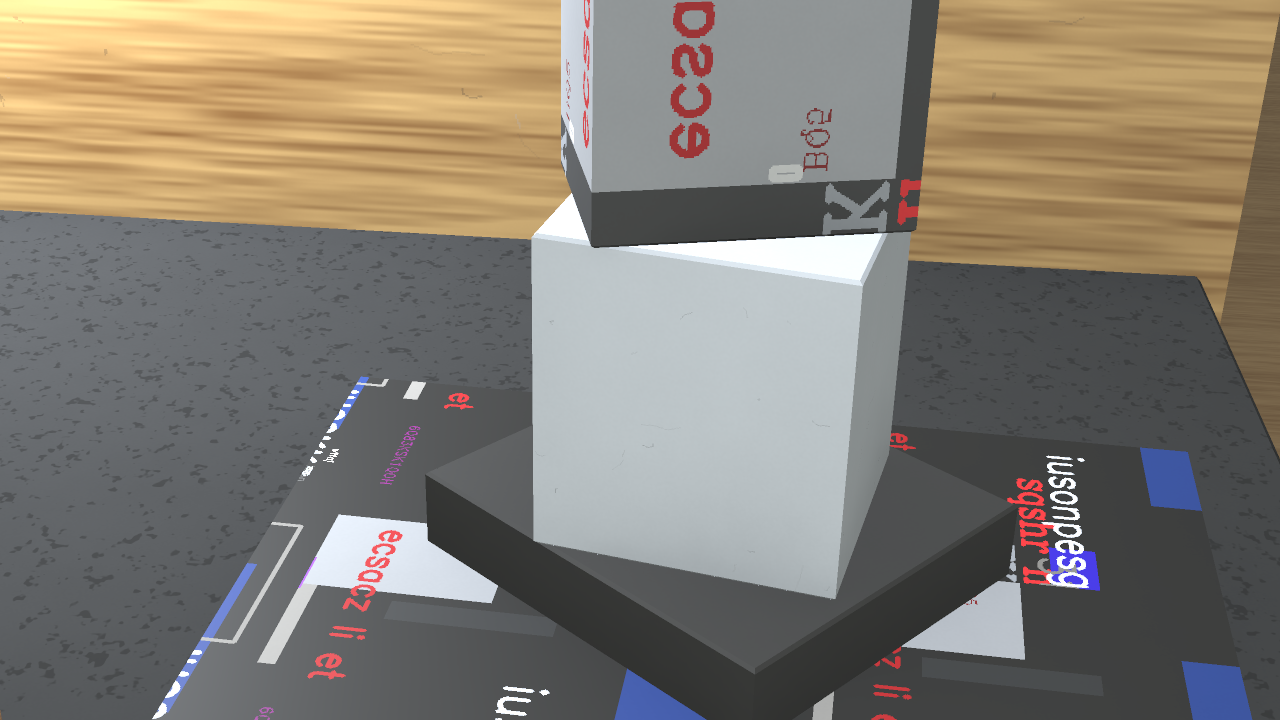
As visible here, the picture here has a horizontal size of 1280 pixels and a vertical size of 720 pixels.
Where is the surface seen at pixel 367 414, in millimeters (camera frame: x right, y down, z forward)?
(-77, 15, 505)

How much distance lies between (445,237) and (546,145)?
0.178 ft

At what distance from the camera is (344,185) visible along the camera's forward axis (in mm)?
678

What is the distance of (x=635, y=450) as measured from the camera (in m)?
0.39

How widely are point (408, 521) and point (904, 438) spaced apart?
141mm

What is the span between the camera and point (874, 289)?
0.38 meters

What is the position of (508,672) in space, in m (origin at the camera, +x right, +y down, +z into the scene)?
(-0.030, 0.070, 0.402)

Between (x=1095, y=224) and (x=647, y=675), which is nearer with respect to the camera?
(x=647, y=675)

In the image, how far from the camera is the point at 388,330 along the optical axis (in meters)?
0.61

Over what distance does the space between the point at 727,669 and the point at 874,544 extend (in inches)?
2.20

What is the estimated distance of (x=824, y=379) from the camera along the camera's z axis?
36.9 cm

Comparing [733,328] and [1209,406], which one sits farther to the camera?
[1209,406]

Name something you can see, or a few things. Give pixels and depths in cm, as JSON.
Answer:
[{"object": "box", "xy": [714, 399], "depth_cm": 37.9}]

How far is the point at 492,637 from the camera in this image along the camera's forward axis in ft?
1.36

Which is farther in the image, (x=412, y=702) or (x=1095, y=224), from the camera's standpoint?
(x=1095, y=224)

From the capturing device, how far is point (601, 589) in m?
0.40

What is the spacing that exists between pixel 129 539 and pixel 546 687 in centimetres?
15.6

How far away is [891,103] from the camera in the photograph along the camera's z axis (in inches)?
14.35
